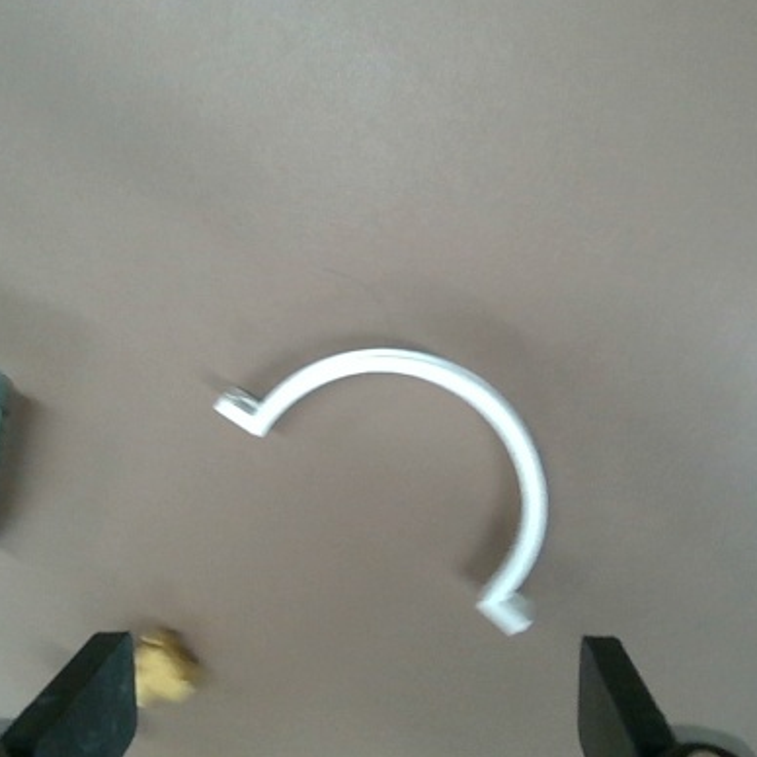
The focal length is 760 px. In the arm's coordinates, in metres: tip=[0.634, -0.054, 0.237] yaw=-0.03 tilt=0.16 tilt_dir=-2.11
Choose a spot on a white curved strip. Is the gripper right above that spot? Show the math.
White curved strip: pixel (252, 412)
Spot straight below the gripper: (419, 405)
Gap right in the image ~ -0.086 m
Gap up in the image ~ 0.000 m
Image right, in the arm's axes = (cos(yaw), sin(yaw)) = (cos(-0.03), sin(-0.03)) = (1.000, -0.030)
Image up, in the arm's axes = (-sin(yaw), cos(yaw)) = (0.030, 1.000)
Move = gap right * image right + gap up * image up = -0.086 * (1.000, -0.030) + 0.000 * (0.030, 1.000) = (-0.086, 0.003) m
New position = tip + move = (0.634, -0.054) + (-0.086, 0.003) = (0.548, -0.051) m
Length of the move = sqrt((-0.086)**2 + 0.003**2) = 0.086 m
Lined up (within 0.02 m)? 0.086 >= 0.02, so no
